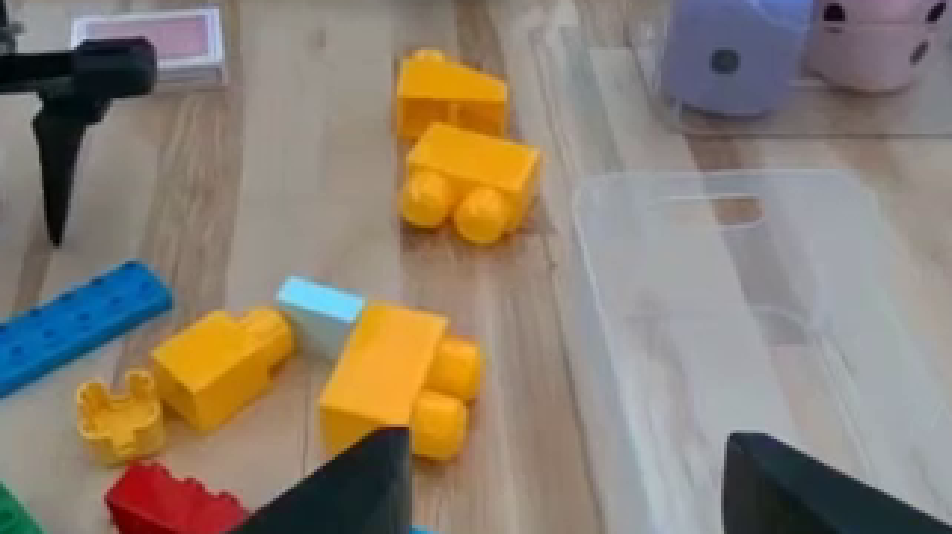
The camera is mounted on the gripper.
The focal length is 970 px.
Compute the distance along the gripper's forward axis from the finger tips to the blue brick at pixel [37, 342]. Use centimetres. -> approximately 30.8 centimetres
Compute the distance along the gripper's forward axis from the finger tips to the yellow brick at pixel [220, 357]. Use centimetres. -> approximately 28.2 centimetres
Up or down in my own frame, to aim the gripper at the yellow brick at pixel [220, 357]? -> down
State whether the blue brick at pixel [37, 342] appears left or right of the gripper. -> left
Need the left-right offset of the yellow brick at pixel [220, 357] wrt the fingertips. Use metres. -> 0.122 metres left
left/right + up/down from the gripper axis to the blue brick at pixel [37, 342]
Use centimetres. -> 21.3 centimetres left and 11.4 centimetres down
